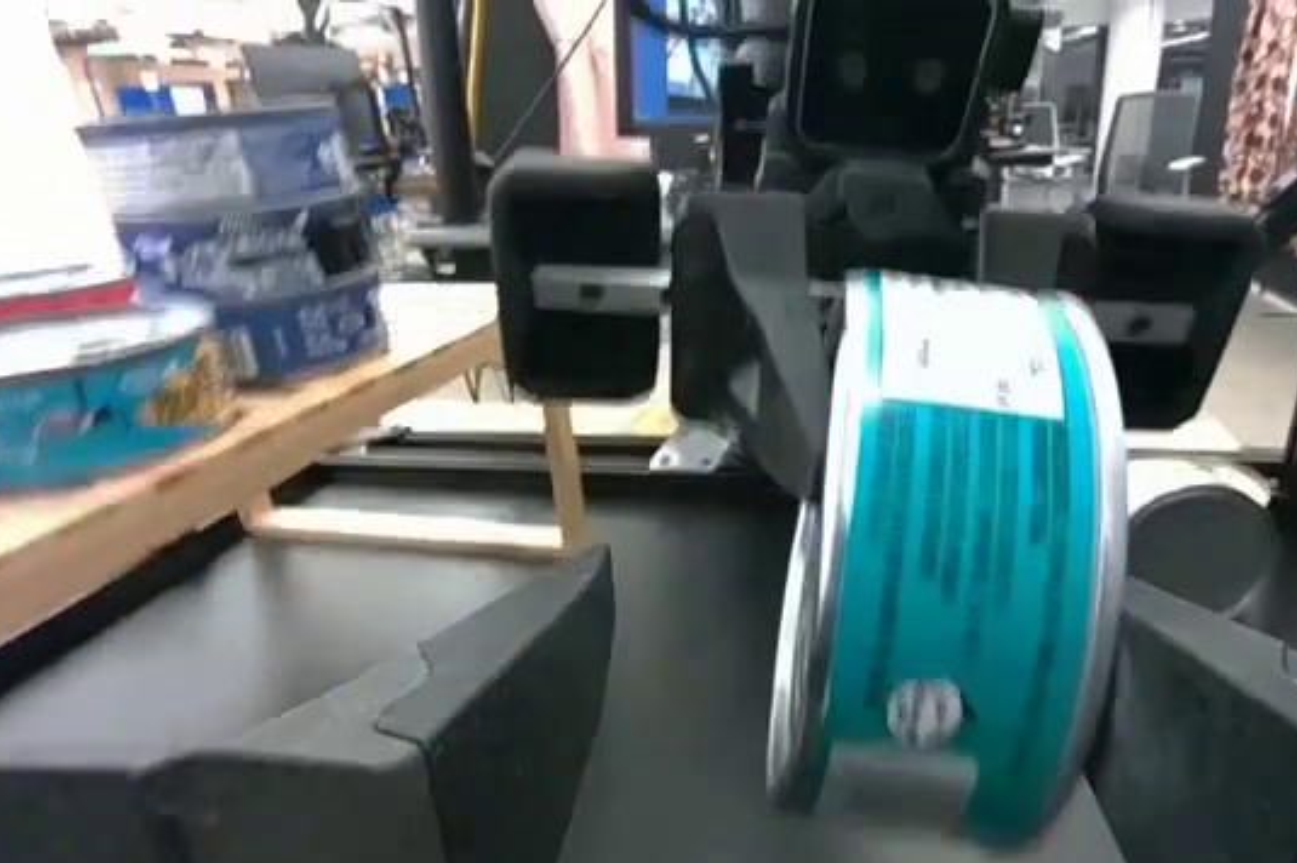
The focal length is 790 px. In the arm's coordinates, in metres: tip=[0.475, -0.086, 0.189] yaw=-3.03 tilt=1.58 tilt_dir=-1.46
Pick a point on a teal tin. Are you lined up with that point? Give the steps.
Teal tin: pixel (953, 570)
Going straight down, the gripper lands at: (826, 580)
Offset right in the picture ≈ 0.011 m
Offset up in the picture ≈ -0.025 m
Picture right, in the arm's axes = (cos(yaw), sin(yaw)) = (cos(-3.03), sin(-3.03)) = (-0.994, -0.111)
Picture up, in the arm's axes = (-sin(yaw), cos(yaw)) = (0.111, -0.994)
Move = offset right × picture right + offset up × picture up = 0.011 × (-0.994, -0.111) + (-0.025) × (0.111, -0.994) = (-0.014, 0.024) m
Target = tip + move = (0.475, -0.086) + (-0.014, 0.024) = (0.461, -0.062) m
Length of the move = √((-0.014)² + 0.024²) = 0.028 m
Lined up (within 0.02 m)? 0.028 ≥ 0.02, so no
